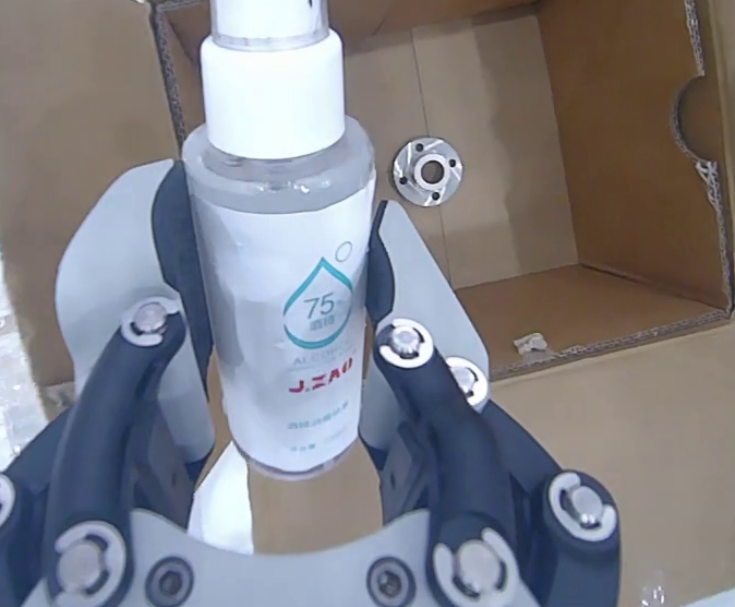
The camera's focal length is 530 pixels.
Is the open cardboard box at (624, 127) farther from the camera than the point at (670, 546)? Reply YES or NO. YES
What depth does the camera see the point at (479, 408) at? 9.2 cm
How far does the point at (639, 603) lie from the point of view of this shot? 27.5 cm
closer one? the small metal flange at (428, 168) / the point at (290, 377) the point at (290, 377)
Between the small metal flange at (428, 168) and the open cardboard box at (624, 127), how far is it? 14.0 cm
